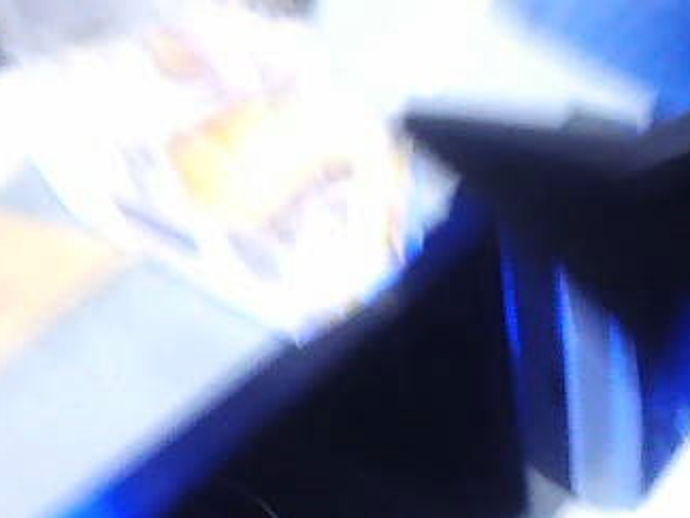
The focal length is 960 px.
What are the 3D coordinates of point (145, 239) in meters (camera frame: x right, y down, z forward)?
(-0.065, -0.006, 0.333)

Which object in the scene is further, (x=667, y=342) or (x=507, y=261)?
(x=507, y=261)

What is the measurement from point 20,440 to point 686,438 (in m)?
0.40

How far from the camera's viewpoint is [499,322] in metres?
0.45

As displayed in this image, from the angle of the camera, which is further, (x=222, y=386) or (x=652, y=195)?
(x=222, y=386)

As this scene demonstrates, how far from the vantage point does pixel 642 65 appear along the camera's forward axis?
255 mm

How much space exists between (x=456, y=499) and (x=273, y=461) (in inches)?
4.24

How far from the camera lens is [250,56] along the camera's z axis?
305 mm

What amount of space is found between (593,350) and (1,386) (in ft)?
0.89

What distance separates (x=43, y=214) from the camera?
37.8cm

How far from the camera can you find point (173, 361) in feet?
0.97

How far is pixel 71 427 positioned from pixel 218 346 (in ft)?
0.15

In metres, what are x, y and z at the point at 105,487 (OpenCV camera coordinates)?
(-0.061, 0.059, 0.262)

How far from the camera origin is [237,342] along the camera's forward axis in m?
0.30

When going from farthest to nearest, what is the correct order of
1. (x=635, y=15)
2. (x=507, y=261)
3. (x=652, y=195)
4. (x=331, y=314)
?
(x=507, y=261) > (x=331, y=314) > (x=635, y=15) > (x=652, y=195)

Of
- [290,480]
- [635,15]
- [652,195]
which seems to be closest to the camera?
[652,195]

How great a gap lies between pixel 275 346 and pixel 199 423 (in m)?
0.03

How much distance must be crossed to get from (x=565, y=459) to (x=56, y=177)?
0.31m

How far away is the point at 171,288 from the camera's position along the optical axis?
327 mm

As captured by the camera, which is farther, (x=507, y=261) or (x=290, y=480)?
(x=290, y=480)

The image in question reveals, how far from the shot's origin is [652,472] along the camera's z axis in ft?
1.69

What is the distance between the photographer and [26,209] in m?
0.38

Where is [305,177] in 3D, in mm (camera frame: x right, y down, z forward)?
(-12, -24, 296)
